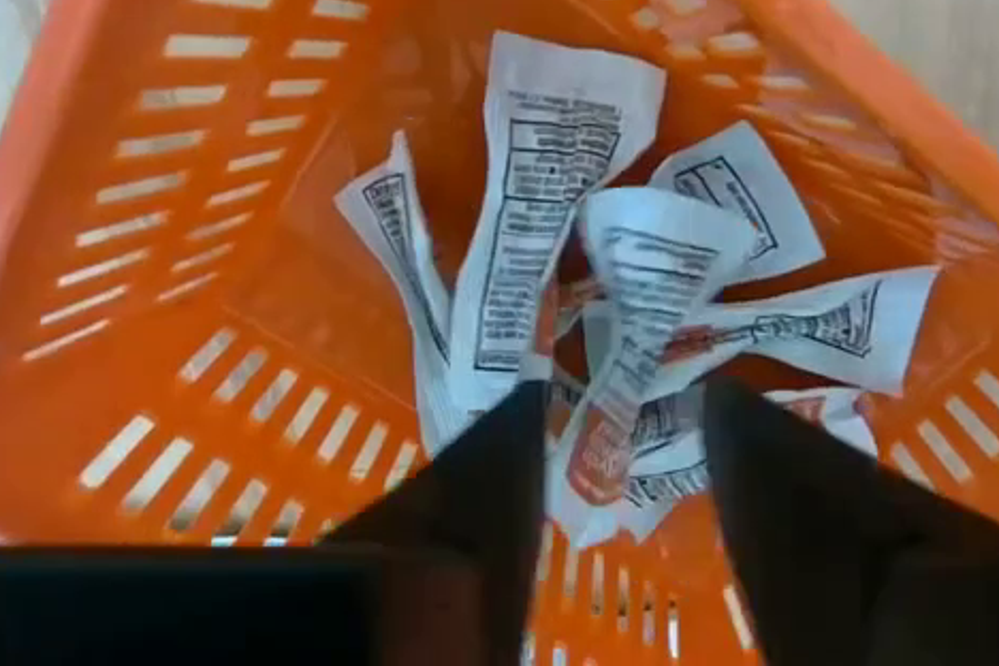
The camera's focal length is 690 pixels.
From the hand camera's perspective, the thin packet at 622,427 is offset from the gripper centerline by 8 millimeters down.
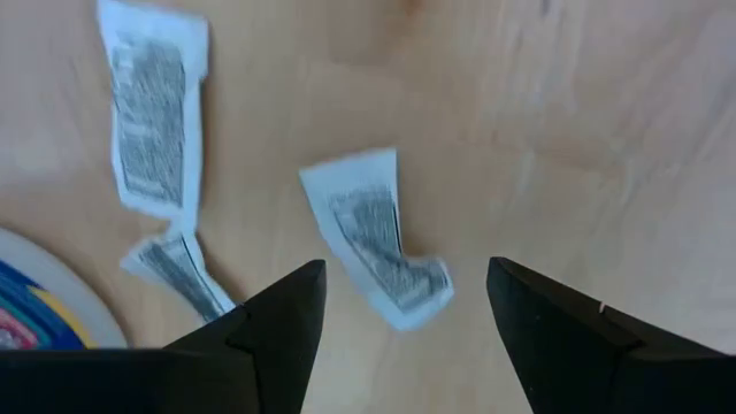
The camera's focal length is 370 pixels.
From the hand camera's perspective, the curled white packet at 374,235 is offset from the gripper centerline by 7 millimeters up.
